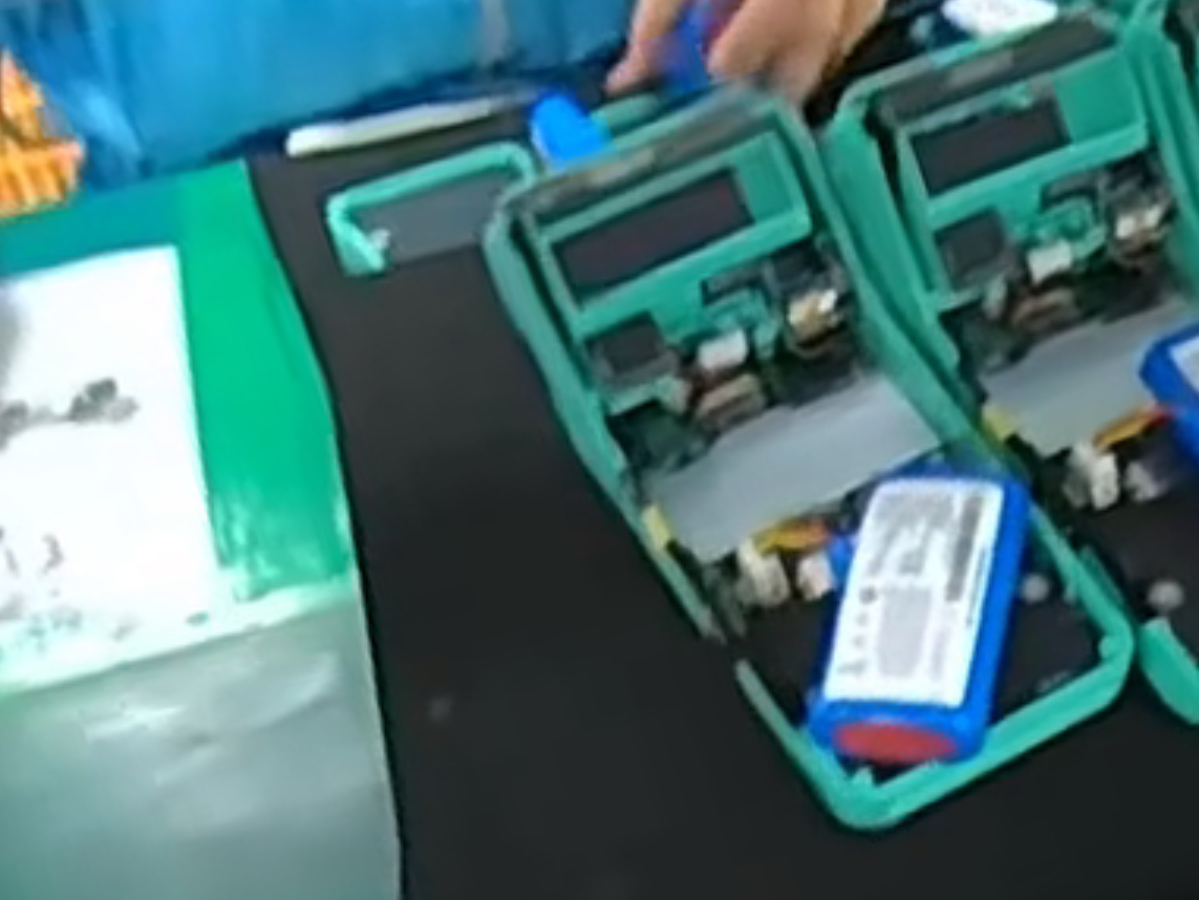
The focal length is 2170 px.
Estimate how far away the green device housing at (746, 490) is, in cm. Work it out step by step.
Opposite edges: (597, 151), (1009, 764)
Physical size ≈ 16.6 cm
Size in the image = √((1009 - 597)² + (764 - 151)²) = 739 px
Distance from the camera = focal length × physical size / size in the image = 2170 × 16.6 / 739 = 48.7 cm
